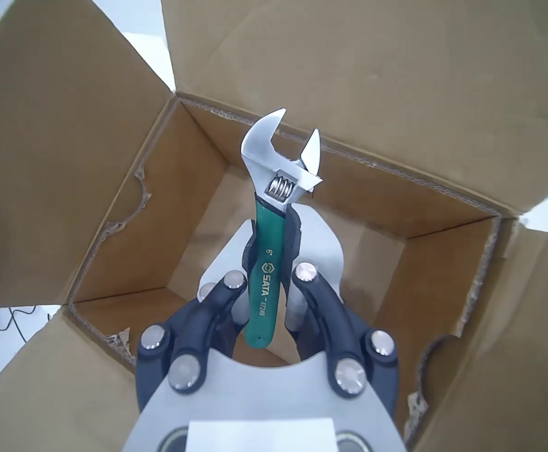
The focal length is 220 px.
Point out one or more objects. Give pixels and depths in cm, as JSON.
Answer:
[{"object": "adjustable wrench", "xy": [274, 209], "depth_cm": 12.3}, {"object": "open cardboard box", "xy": [422, 228], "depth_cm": 23.4}]

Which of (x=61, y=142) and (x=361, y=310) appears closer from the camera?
(x=61, y=142)

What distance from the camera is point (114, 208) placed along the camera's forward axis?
0.201m

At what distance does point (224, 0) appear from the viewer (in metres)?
0.136

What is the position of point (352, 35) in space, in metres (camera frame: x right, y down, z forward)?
(0.046, -0.111, 0.120)

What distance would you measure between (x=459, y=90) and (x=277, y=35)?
116 millimetres

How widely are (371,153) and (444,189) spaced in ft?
0.195

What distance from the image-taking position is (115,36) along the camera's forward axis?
14.7 cm

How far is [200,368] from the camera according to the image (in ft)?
0.184

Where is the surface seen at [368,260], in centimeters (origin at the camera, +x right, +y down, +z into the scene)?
(12.7, 4.7, 29.8)

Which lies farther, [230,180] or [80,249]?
[230,180]

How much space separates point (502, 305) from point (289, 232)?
149 millimetres

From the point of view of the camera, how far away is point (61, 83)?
131 millimetres

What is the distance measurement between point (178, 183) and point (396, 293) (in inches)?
11.58

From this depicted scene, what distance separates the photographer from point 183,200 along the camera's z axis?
11.16 inches

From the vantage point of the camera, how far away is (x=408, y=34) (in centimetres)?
10.8

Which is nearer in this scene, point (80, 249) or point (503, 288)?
point (503, 288)

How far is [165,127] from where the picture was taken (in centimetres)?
21.1
